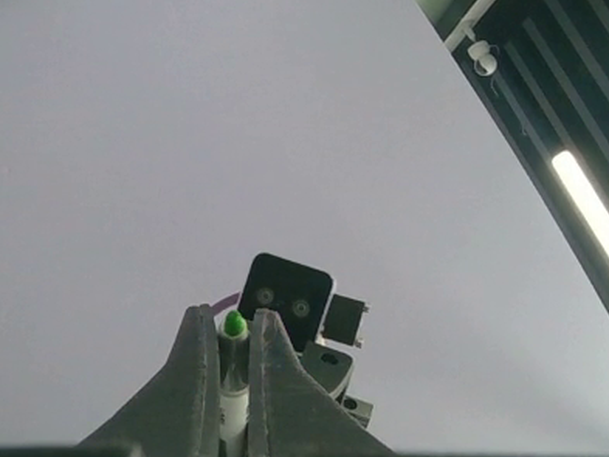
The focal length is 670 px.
The spot at (490, 143) — depth? -> 941 mm
Estimate how far from the lens the spot at (254, 143) is. -> 881 mm
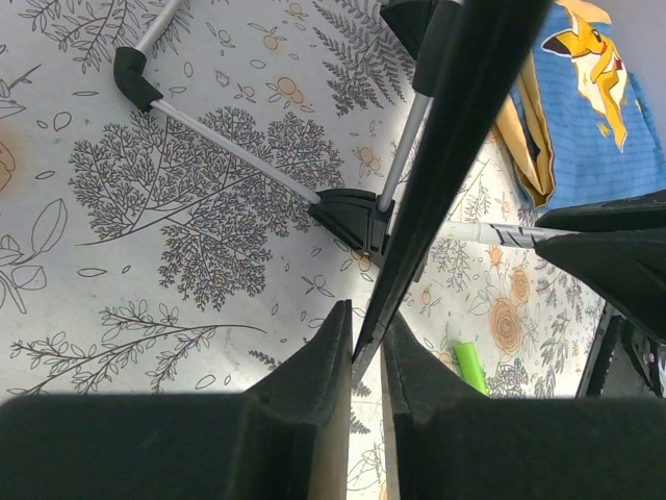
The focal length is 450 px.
The spot at (522, 172) — depth? -> 366 mm
Estimate how far from the lens the spot at (290, 373) is. -> 86 mm
